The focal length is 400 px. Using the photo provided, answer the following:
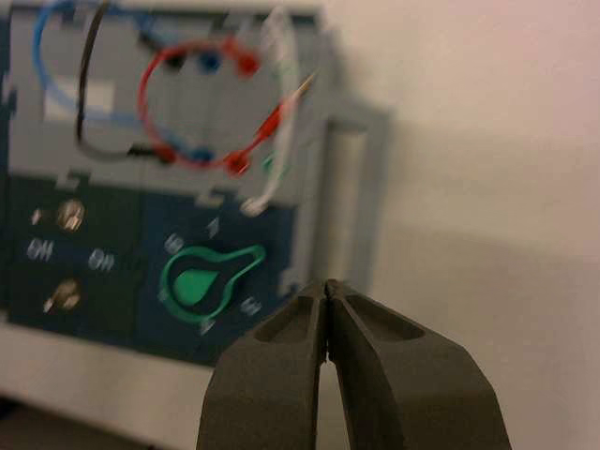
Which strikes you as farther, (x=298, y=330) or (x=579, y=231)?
(x=579, y=231)

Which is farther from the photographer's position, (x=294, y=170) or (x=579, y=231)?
(x=579, y=231)

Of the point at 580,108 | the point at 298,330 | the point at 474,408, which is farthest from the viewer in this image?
the point at 580,108

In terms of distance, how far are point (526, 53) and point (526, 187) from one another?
0.087 meters

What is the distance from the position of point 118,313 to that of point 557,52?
33.0 centimetres

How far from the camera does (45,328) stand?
0.887ft

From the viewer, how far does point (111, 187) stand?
25.0 centimetres

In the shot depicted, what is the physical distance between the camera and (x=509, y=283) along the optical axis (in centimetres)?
28.4

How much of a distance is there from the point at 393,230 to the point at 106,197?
0.643ft

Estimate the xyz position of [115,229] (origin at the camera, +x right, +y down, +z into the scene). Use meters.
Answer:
(-0.117, 0.003, 0.252)

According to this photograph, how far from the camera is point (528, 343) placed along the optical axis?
28.6cm

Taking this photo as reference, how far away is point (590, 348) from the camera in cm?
27.6

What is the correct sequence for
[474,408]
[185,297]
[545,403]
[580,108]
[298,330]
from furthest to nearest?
[545,403]
[580,108]
[185,297]
[298,330]
[474,408]

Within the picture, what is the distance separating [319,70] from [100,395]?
0.346 metres

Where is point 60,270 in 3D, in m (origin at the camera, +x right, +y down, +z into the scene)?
(-0.160, 0.030, 0.263)

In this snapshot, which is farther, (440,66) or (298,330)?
(440,66)

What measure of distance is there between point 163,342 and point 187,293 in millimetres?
53

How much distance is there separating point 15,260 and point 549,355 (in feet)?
1.246

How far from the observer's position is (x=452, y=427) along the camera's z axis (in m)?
0.069

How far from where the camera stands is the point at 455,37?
264 millimetres

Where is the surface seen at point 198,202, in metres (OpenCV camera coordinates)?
(-0.061, -0.014, 0.240)

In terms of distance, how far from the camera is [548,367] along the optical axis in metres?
0.284

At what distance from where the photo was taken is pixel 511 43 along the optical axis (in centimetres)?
25.9
